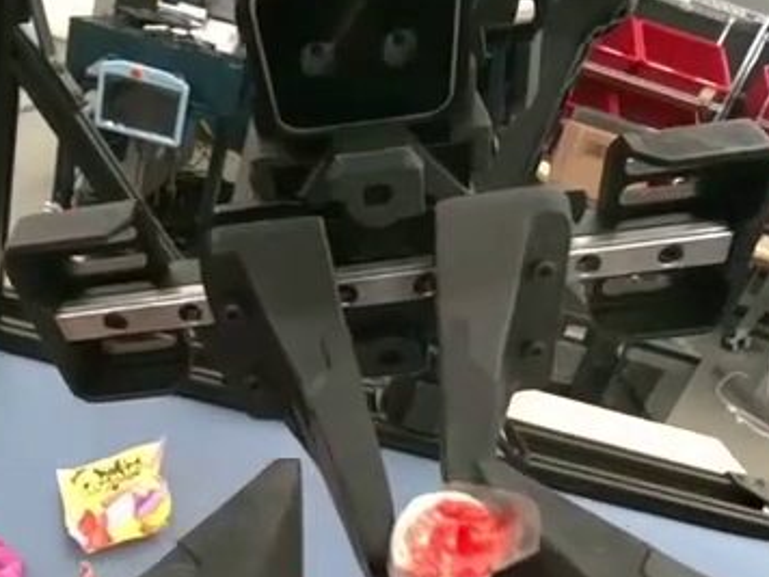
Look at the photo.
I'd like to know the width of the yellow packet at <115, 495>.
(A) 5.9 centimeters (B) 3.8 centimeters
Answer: A
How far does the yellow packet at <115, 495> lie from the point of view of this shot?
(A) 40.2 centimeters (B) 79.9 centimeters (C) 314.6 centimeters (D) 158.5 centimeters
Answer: A
